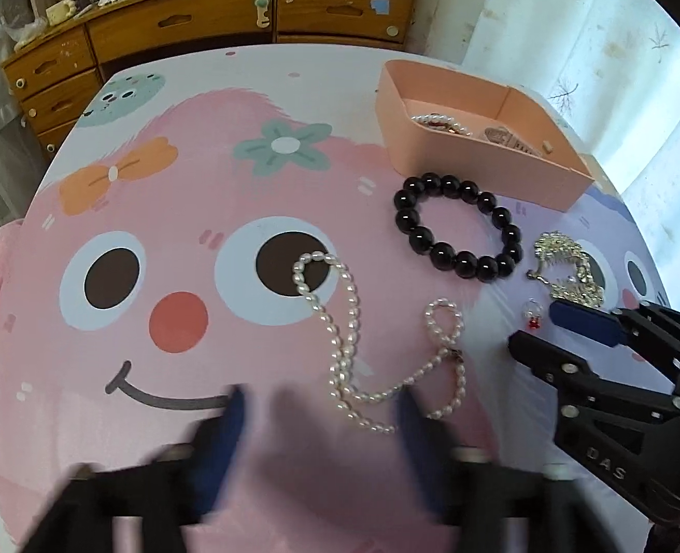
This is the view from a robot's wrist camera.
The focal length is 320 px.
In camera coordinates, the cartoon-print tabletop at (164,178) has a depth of 19.8 cm.
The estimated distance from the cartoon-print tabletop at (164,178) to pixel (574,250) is 31.6 cm.
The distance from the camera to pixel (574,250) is 20.7 cm.
